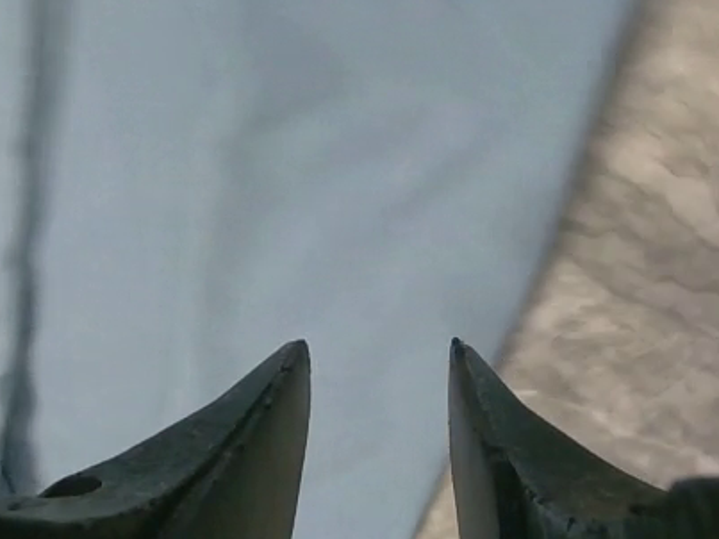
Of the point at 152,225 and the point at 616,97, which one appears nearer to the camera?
the point at 616,97

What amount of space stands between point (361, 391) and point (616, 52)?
14.2 centimetres

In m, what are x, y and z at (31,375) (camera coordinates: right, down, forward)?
(-0.148, 0.048, 0.324)

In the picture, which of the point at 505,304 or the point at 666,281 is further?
the point at 505,304

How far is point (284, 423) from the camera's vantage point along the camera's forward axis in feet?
0.40

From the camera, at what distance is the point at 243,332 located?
0.26 meters

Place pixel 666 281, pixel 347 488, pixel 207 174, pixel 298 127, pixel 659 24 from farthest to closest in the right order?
pixel 347 488 > pixel 207 174 > pixel 298 127 > pixel 666 281 > pixel 659 24

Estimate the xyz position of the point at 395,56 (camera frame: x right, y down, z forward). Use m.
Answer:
(0.010, -0.058, 0.189)

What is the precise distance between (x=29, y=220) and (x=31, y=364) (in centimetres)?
7.9

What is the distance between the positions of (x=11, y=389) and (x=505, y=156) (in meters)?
0.26

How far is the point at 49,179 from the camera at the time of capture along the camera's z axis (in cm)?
26.1

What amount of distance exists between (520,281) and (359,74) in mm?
75

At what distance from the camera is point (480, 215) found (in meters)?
0.20

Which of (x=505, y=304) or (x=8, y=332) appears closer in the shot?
(x=505, y=304)

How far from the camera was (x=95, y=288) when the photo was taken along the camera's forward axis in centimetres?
28.0

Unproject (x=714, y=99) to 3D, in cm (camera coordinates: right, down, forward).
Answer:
(8.6, -4.1, 16.4)

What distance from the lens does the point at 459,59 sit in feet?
0.60

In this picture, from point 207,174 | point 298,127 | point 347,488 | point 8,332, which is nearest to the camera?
point 298,127

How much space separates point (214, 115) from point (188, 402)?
0.412 ft

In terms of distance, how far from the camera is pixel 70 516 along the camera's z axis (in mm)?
61

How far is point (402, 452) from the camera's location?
257 mm

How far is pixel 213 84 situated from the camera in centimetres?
21.6

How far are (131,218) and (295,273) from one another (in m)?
0.07
